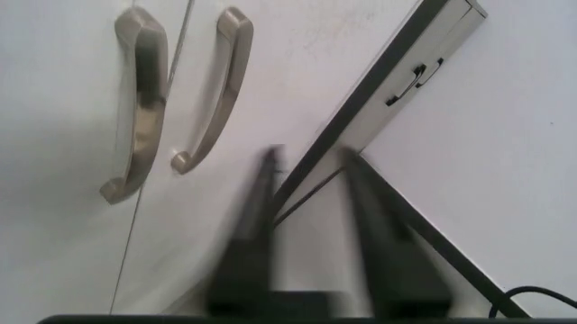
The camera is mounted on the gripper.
viewer distance to the point at 498,211: 0.817 m
farther from viewpoint the point at 483,104 vs the point at 572,39: the point at 483,104
farthest of the point at 413,194 and the point at 539,134: the point at 413,194
the point at 473,82 observed depth: 0.745 m
